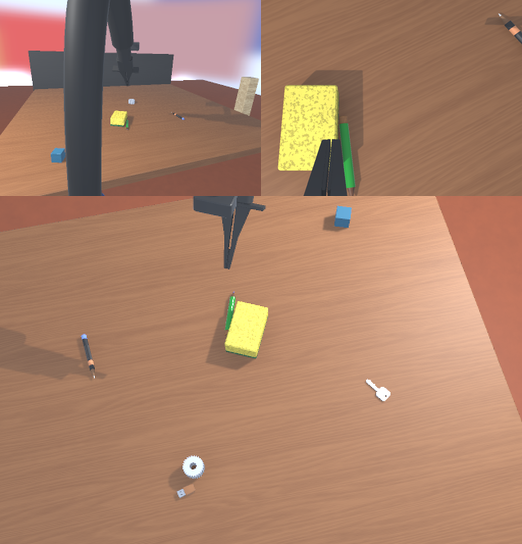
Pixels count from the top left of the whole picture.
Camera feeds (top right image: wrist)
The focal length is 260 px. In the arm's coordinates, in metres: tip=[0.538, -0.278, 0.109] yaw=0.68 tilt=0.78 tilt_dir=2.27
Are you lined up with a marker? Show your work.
Marker: pixel (347, 154)
Going straight down, the gripper lands at: (343, 153)
Gap right in the picture ≈ 0.004 m
Gap up in the picture ≈ -0.002 m
Picture right, in the arm's axes = (cos(yaw), sin(yaw)) = (cos(0.68), sin(0.68)) = (0.778, 0.629)
Picture up, in the arm's axes = (-sin(yaw), cos(yaw)) = (-0.629, 0.778)
Move = gap right * picture right + gap up * picture up = 0.004 * (0.778, 0.629) + (-0.002) * (-0.629, 0.778) = (0.004, 0.001) m
Goal = tip + move = (0.538, -0.278) + (0.004, 0.001) = (0.542, -0.277) m
Distance to move = sqrt(0.004^2 + 0.001^2) = 0.004 m
Lined up (within 0.02 m)? 0.004 < 0.02, so yes
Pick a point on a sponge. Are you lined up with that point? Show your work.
Sponge: pixel (307, 124)
Going straight down, the gripper lands at: (343, 153)
Gap right in the picture ≈ -0.040 m
Gap up in the picture ≈ 0.031 m
Picture right, in the arm's axes = (cos(yaw), sin(yaw)) = (cos(0.68), sin(0.68)) = (0.778, 0.629)
Picture up, in the arm's axes = (-sin(yaw), cos(yaw)) = (-0.629, 0.778)
Move = gap right * picture right + gap up * picture up = -0.040 * (0.778, 0.629) + 0.031 * (-0.629, 0.778) = (-0.051, -0.001) m
Goal = tip + move = (0.538, -0.278) + (-0.051, -0.001) = (0.487, -0.279) m
Distance to move = sqrt((-0.051)^2 + (-0.001)^2) = 0.051 m
Lined up (within 0.02 m)? 0.051 >= 0.02, so no
